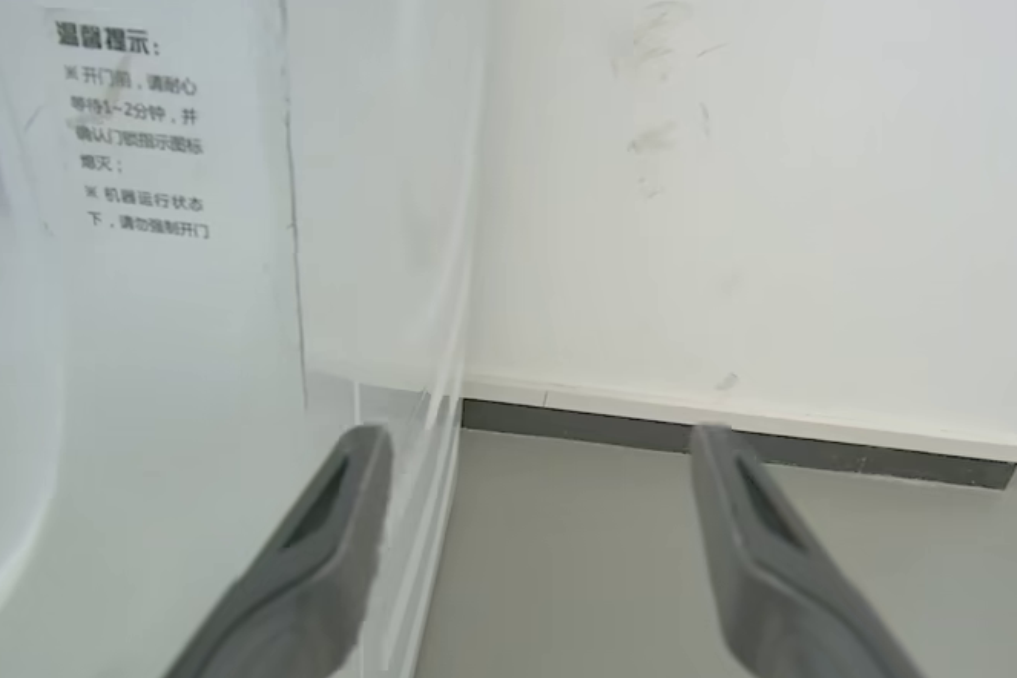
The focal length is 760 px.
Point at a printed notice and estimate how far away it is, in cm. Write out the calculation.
Pixel: (129, 95)
Edges: (121, 20), (136, 233)
Span in the image = sqrt((136 - 121)^2 + (233 - 20)^2) = 214 px
Real span ≈ 4.7 cm
Distance = focal length * real span / span in the image = 760 * 4.7 / 214 = 16.7 cm
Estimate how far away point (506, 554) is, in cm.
76.5
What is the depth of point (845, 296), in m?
0.81
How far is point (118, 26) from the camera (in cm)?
15.7
